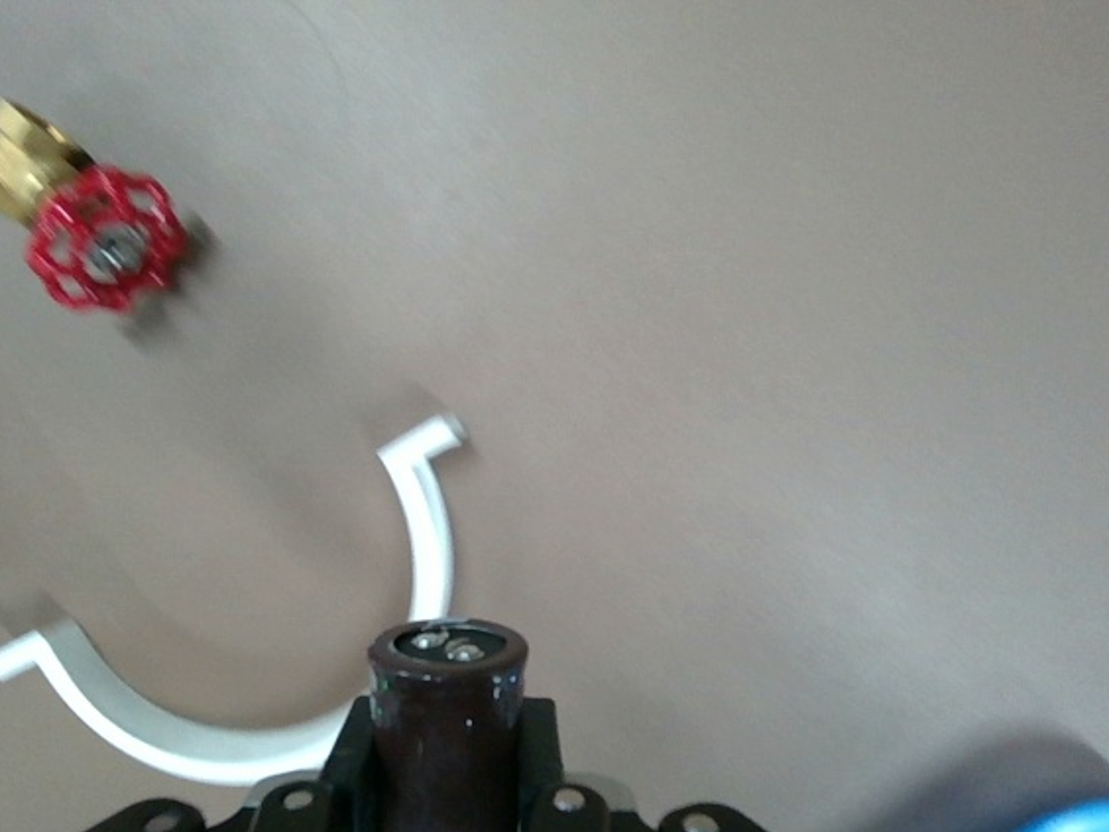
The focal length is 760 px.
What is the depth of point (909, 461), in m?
0.270
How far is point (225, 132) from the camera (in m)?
0.271
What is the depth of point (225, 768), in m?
0.282
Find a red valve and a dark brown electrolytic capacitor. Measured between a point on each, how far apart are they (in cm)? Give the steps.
Red valve: pixel (107, 237), depth ≈ 24.2 cm
Dark brown electrolytic capacitor: pixel (447, 677), depth ≈ 13.1 cm
Gap across the image ≈ 16.2 cm
Depth gap = 24.2 - 13.1 = 11.1 cm
Distance = sqrt(gap across the image^2 + depth gap^2) = sqrt(16.2^2 + 11.1^2) = 19.6 cm
